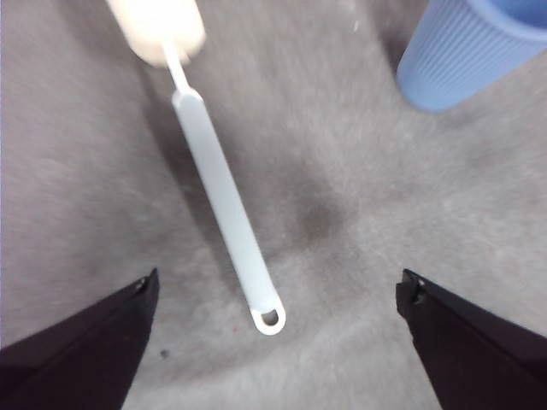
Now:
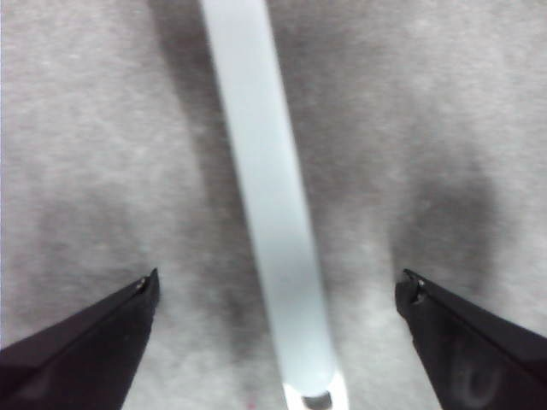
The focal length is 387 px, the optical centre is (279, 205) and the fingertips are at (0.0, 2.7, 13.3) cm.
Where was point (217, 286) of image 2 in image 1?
[206, 266]
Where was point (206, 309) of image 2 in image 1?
[203, 280]
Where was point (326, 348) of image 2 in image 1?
[269, 284]
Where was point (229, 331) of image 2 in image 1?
[218, 289]
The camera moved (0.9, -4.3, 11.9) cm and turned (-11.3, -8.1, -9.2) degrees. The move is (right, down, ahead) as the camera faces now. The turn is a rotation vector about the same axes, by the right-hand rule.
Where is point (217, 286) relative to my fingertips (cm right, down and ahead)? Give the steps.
In image 1: (206, 266)
Lens distortion: small
Corrected for the turn = (206, 266) rotated by (11.3, 8.1, 9.2) degrees = (259, 181)
Parallax in y = 181 - 286 = -105 px
Pixels from centre = 181 - 205 = -24 px
Depth = (focal length * move down - pixels from centre * move ahead) / parallax = (387 * (-4.3) - (-24) * 11.9) / (-105) = (-1664.1 - (-285.6)) / (-105) = -1378.5 / (-105) = 13.1 cm
Right of the camera = (x - centre x) * depth / focal length = (217 - 279) * 13.1 / 387 = -2.1 cm
Down from the camera = (y - centre y) * depth / focal length = (286 - 205) * 13.1 / 387 = 2.7 cm
From the fingertips = (right, down, depth) - fingertips = (-2.1, 2.7, 13.1) - (0.0, 2.7, 13.3) = (-2.1, 0.0, -0.2) cm
Would closing now pinch that exact spot? maybe
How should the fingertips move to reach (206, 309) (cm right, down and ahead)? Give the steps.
In image 1: (203, 280)
Lens distortion: small
Corrected for the turn = (203, 280) rotated by (11.3, 8.1, 9.2) degrees = (255, 194)
Parallax in y = 194 - 309 = -115 px
Pixels from centre = 194 - 205 = -11 px
Depth = (focal length * move down - pixels from centre * move ahead) / parallax = (387 * (-4.3) - (-11) * 11.9) / (-115) = (-1664.1 - (-130.9)) / (-115) = -1533.2 / (-115) = 13.3 cm
Right of the camera = (x - centre x) * depth / focal length = (206 - 279) * 13.3 / 387 = -2.5 cm
Down from the camera = (y - centre y) * depth / focal length = (309 - 205) * 13.3 / 387 = 3.6 cm
From the fingertips = (right, down, depth) - fingertips = (-2.5, 3.6, 13.3) - (0.0, 2.7, 13.3) = (-2.5, 0.9, 0.0) cm
Would closing now pinch that exact spot? maybe
